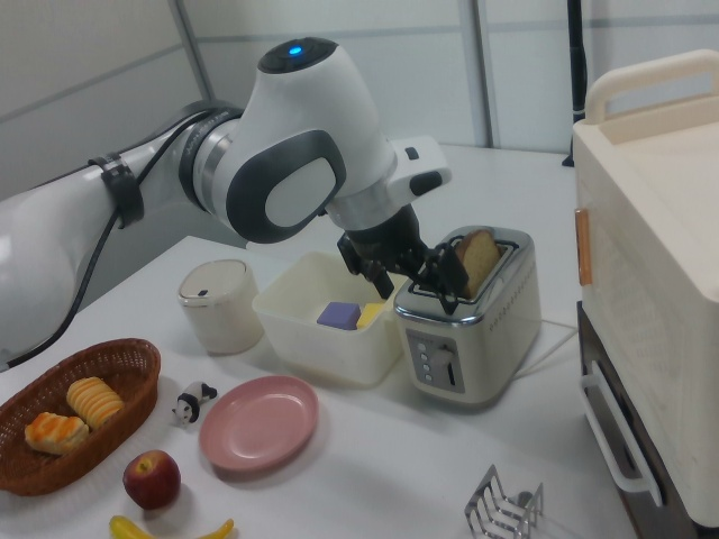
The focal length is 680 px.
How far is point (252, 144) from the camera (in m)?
0.560
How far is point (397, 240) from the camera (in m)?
0.694
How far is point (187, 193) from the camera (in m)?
0.639
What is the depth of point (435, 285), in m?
0.743
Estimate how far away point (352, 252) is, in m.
0.781
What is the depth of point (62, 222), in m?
0.537
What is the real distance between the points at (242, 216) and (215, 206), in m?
0.033
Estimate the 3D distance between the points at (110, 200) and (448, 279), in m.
0.341
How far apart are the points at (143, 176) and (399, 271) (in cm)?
28.2
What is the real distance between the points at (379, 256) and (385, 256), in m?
0.007
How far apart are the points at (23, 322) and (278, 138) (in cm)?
23.8
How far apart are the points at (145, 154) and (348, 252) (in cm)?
25.8
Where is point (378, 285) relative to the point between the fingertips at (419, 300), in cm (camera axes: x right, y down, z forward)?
-5.0, -1.7, 0.1
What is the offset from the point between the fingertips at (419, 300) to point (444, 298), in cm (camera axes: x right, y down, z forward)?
2.3, -0.5, -5.3
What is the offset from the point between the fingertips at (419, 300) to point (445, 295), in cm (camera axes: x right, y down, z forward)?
2.3, -0.8, -6.5
